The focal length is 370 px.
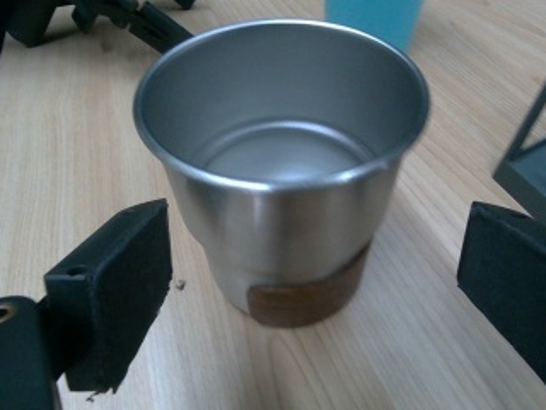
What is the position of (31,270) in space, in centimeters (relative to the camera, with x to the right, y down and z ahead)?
(-10.6, 2.9, 16.3)

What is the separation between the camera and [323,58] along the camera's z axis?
129mm

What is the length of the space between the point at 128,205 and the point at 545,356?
17.3cm

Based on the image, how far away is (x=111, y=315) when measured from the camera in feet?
0.22

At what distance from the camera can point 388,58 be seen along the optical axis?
0.376 feet

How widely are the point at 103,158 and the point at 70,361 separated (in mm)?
168

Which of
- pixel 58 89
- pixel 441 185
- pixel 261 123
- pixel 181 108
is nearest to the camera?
pixel 181 108

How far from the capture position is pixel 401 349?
13.5cm

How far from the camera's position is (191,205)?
0.09m

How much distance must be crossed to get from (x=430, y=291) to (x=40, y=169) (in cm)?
20.9

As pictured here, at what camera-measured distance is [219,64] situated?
126mm

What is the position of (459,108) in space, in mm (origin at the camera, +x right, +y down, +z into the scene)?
(116, -60, 227)

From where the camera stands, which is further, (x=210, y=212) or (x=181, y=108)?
(x=181, y=108)

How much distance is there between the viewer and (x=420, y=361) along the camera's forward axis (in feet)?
0.43

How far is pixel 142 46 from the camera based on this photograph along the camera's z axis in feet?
0.97

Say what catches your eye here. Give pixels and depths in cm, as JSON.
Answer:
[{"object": "steel cup", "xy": [284, 171], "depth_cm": 13.1}]

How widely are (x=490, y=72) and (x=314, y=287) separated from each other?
8.85 inches

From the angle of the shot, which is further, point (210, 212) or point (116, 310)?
point (210, 212)
